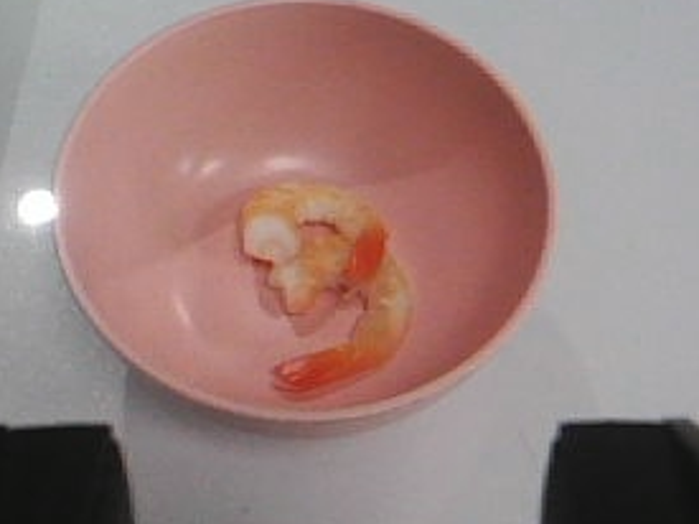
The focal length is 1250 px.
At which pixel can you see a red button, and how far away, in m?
not in view
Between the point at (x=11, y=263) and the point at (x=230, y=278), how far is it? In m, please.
approx. 0.071 meters
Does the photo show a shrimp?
yes
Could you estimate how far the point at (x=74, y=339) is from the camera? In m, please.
approx. 0.373 meters
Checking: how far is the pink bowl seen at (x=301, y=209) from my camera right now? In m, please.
approx. 0.375 meters
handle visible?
no
